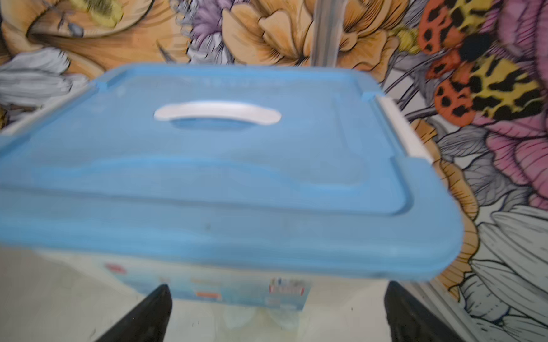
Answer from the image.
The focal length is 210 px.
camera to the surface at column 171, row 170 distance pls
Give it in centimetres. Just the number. 14.2
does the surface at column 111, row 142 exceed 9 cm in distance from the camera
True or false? True.
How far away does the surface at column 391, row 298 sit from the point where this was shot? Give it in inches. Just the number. 3.5
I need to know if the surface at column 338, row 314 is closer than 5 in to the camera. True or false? False.
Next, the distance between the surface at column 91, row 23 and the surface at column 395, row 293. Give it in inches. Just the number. 17.5
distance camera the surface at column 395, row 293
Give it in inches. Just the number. 3.4
